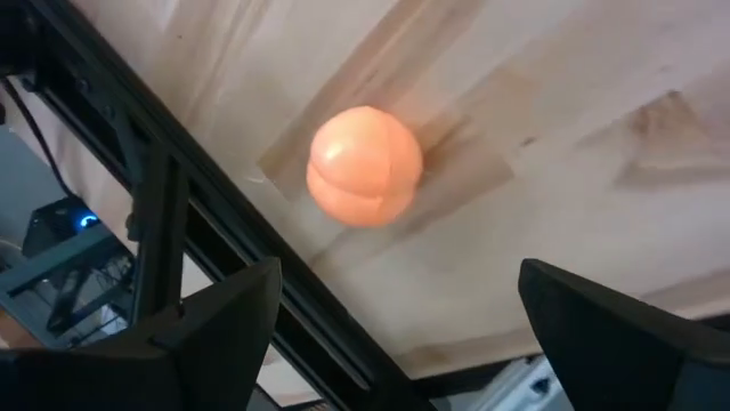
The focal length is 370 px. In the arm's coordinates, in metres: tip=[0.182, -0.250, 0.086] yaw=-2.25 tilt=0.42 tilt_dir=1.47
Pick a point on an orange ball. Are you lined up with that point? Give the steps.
Orange ball: at (365, 166)
Going straight down, the gripper lands at: (455, 152)
Error right in the image ≈ -0.035 m
Error up in the image ≈ 0.002 m
Image right, in the arm's axes = (cos(yaw), sin(yaw)) = (cos(-2.25), sin(-2.25)) = (-0.628, -0.778)
Image up, in the arm's axes = (-sin(yaw), cos(yaw)) = (0.778, -0.628)
Move = error right · image right + error up · image up = -0.035 · (-0.628, -0.778) + 0.002 · (0.778, -0.628) = (0.024, 0.026) m
New position = tip + move = (0.182, -0.250) + (0.024, 0.026) = (0.206, -0.224) m
Length of the move = √(0.024² + 0.026²) = 0.035 m
Lined up (within 0.02 m)? 0.035 ≥ 0.02, so no
